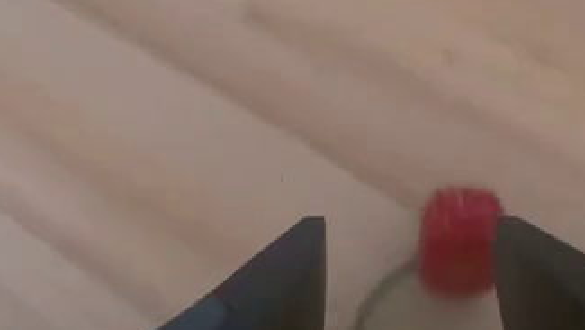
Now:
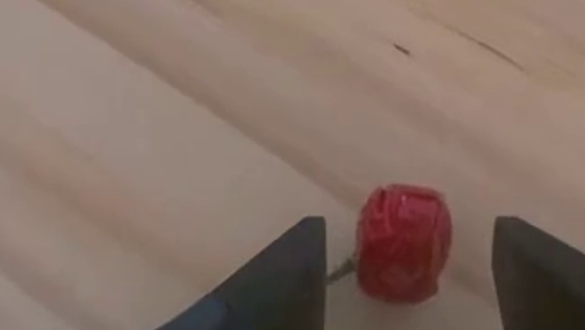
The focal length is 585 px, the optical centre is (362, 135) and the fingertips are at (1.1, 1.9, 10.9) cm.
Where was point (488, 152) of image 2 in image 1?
[539, 151]
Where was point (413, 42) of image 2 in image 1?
[460, 48]
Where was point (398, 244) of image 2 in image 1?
[456, 242]
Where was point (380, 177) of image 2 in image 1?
[436, 180]
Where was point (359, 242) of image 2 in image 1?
[419, 242]
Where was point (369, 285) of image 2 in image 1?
[429, 281]
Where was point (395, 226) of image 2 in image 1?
[453, 226]
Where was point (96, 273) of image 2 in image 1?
[172, 273]
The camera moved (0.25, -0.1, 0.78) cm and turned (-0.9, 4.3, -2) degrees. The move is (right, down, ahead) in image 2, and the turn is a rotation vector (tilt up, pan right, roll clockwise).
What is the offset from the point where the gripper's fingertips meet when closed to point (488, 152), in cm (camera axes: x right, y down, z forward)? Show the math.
Same point in image 1: (539, 151)
Lens distortion: small
With the camera's turn undone = (539, 151) rotated by (0.9, -4.3, 2) degrees = (492, 147)
Shift in y = 147 - 152 = -5 px, too small to triangulate
Depth ≈ 14.2 cm
Right of the camera = (x - centre x) · depth / focal length = (488 - 362) · 14.2 / 585 = 3.1 cm
Down from the camera = (y - centre y) · depth / focal length = (152 - 135) · 14.2 / 585 = 0.4 cm
From the fingertips = (right, down, depth) - fingertips = (3.1, 0.4, 14.2) - (1.1, 1.9, 10.9) = (2.0, -1.5, 3.3) cm
Between the fingers? no
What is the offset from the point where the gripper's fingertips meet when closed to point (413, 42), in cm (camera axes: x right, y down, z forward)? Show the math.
Same point in image 1: (460, 48)
Lens distortion: small
With the camera's turn undone = (460, 48) rotated by (0.9, -4.3, 2) degrees = (419, 42)
Shift in x = 419 - 413 = 6 px, too small to triangulate
Depth ≈ 15.2 cm
Right of the camera = (x - centre x) · depth / focal length = (413 - 362) · 15.2 / 585 = 1.3 cm
Down from the camera = (y - centre y) · depth / focal length = (42 - 135) · 15.2 / 585 = -2.4 cm
From the fingertips = (right, down, depth) - fingertips = (1.3, -2.4, 15.2) - (1.1, 1.9, 10.9) = (0.2, -4.3, 4.3) cm
Between the fingers? no
